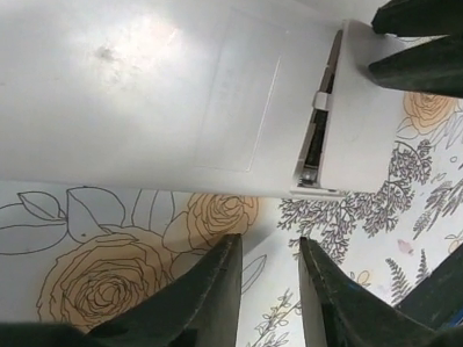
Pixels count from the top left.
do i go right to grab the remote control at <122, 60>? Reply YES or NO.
NO.
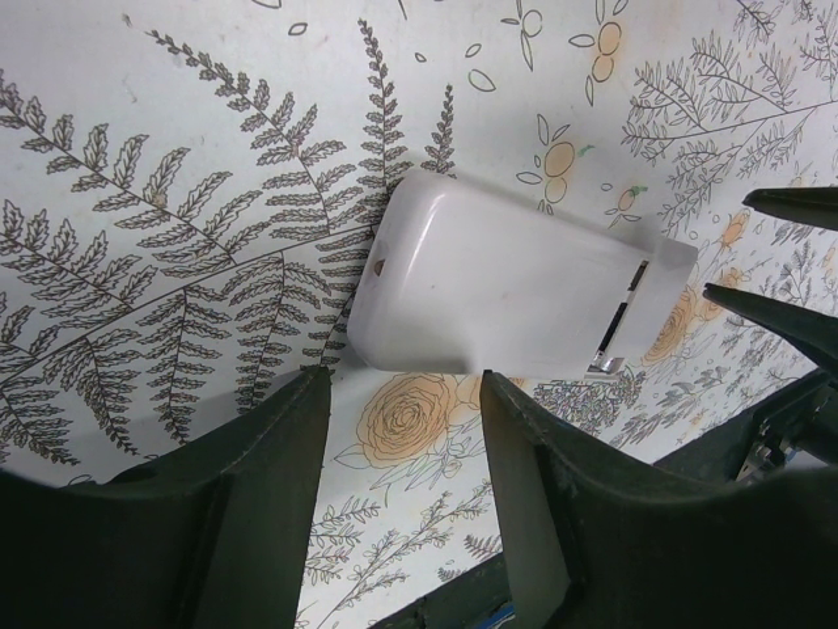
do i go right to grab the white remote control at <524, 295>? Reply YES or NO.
YES.
